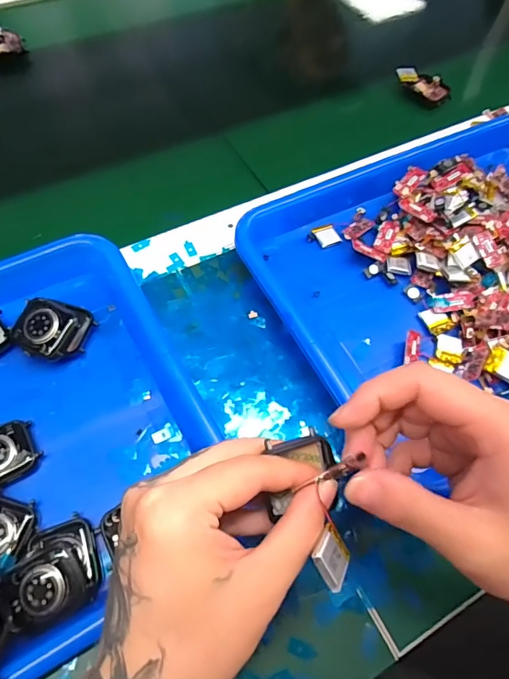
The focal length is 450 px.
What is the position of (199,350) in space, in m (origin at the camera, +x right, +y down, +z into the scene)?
(-0.040, 0.008, 0.334)

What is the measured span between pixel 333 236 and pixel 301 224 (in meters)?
0.029

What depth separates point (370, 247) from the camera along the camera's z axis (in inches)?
14.61

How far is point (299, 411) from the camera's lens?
1.057ft

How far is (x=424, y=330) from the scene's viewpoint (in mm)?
345

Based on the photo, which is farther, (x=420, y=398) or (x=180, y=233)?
(x=180, y=233)

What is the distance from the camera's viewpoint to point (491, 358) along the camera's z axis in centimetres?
32.5

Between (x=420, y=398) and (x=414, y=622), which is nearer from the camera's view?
(x=420, y=398)

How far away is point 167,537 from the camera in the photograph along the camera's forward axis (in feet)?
0.557

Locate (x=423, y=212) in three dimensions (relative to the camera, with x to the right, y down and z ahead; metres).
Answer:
(0.137, -0.103, 0.369)

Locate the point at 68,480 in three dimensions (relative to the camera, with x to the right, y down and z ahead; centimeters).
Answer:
(-11.7, 8.9, 28.7)

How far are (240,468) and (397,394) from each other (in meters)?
0.075

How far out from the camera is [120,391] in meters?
0.318

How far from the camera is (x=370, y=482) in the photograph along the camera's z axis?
19.6 cm

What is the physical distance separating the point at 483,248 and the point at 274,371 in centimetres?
19.6

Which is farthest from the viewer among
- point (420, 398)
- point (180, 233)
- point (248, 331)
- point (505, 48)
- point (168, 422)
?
point (505, 48)

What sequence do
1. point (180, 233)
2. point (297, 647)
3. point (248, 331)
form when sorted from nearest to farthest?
point (297, 647) → point (248, 331) → point (180, 233)

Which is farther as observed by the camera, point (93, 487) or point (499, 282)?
point (499, 282)

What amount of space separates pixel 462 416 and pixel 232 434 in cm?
15.8

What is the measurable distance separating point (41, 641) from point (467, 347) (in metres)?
0.327

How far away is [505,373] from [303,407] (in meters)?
0.146

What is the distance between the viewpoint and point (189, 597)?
0.172 m

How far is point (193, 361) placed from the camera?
12.90 inches
